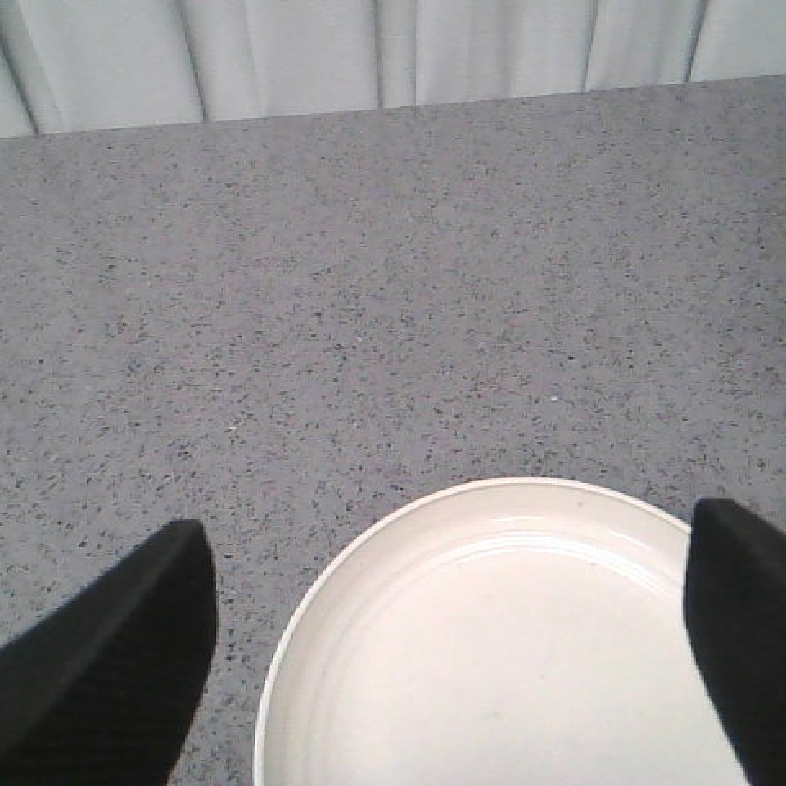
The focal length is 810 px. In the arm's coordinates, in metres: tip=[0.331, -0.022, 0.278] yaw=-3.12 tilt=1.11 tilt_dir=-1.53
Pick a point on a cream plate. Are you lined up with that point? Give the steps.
Cream plate: pixel (492, 637)
Spot straight below the gripper: below the picture
Gap right in the picture ~ 0.017 m
Gap up in the picture ~ 0.073 m
Picture right, in the arm's axes = (cos(yaw), sin(yaw)) = (cos(-3.12), sin(-3.12)) = (-1.000, -0.022)
Picture up, in the arm's axes = (-sin(yaw), cos(yaw)) = (0.022, -1.000)
Move = gap right * picture right + gap up * picture up = 0.017 * (-1.000, -0.022) + 0.073 * (0.022, -1.000) = (-0.015, -0.073) m
Target = tip + move = (0.331, -0.022) + (-0.015, -0.073) = (0.316, -0.095) m
Length of the move = sqrt((-0.015)**2 + (-0.073)**2) = 0.075 m
Lined up (within 0.02 m)? 0.075 >= 0.02, so no
